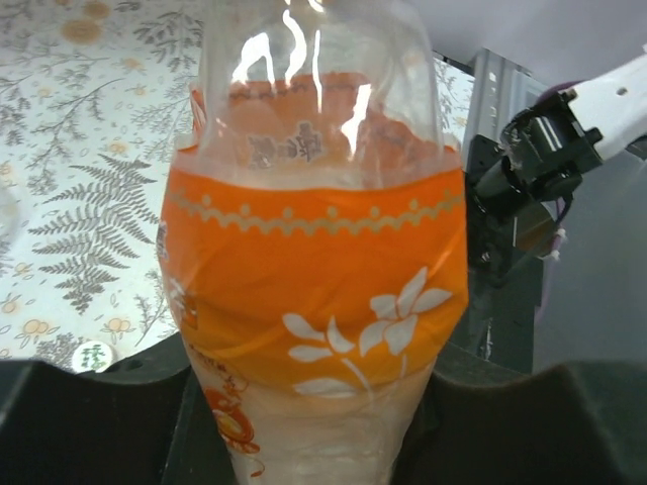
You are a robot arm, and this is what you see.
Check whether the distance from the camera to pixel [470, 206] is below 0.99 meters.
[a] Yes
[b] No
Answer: [a]
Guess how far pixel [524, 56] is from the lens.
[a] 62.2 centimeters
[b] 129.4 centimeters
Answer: [a]
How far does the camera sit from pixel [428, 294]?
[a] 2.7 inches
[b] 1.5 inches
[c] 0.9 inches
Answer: [a]
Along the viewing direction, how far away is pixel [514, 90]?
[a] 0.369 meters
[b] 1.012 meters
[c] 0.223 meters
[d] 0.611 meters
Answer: [d]
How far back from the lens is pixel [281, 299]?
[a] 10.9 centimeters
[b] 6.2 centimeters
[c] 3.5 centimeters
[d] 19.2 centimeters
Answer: [b]
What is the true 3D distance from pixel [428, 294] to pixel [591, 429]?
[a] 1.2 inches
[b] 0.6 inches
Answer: [a]
